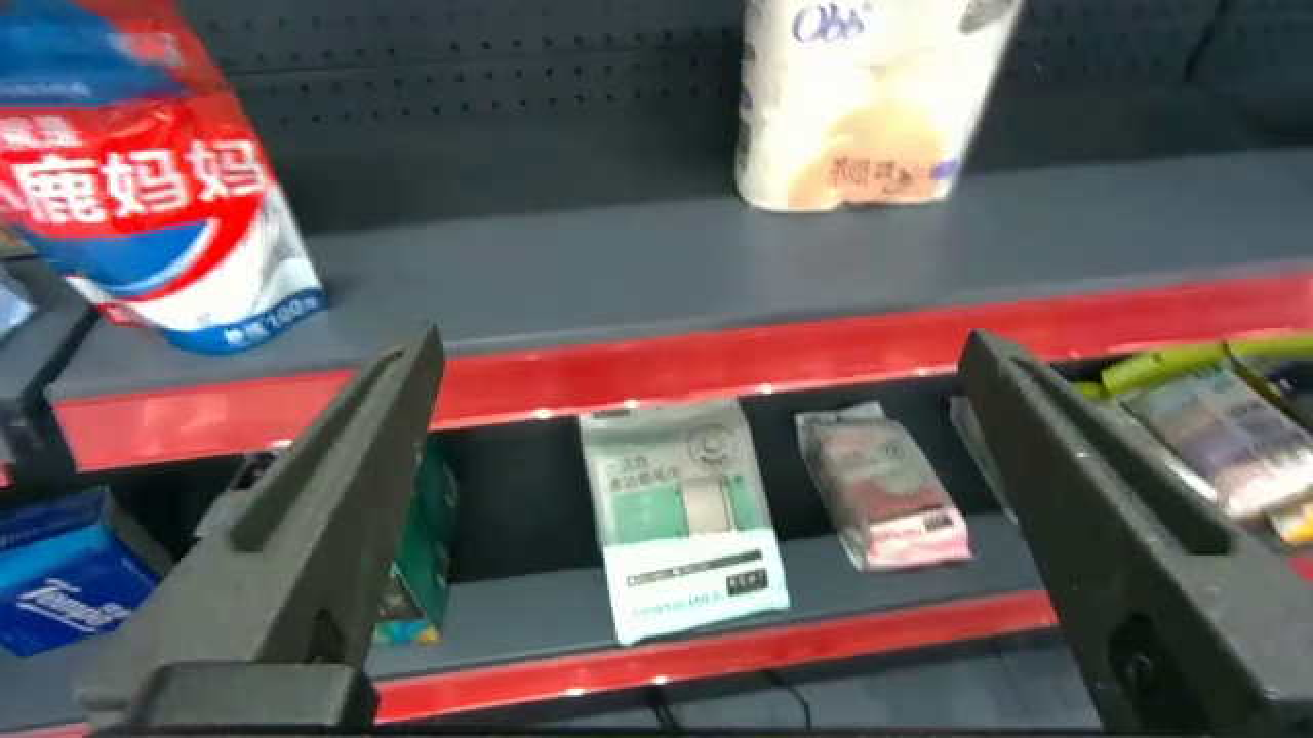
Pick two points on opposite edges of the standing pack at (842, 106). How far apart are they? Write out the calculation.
Real size ≈ 15.1 cm
Endpoints: (739, 106), (983, 106)
Size in pixels = 983 − 739 = 244 px
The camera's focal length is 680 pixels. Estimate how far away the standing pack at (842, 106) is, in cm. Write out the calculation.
Depth = focal length × real size ÷ size in pixels = 680 × 15.1 ÷ 244 = 42.1 cm
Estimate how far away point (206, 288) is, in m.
0.357
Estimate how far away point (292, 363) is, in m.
0.370
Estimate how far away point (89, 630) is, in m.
0.772
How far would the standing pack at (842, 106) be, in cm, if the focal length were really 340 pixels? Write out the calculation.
Depth = focal length × real size ÷ size in pixels = 340 × 15.1 ÷ 244 = 21.0 cm
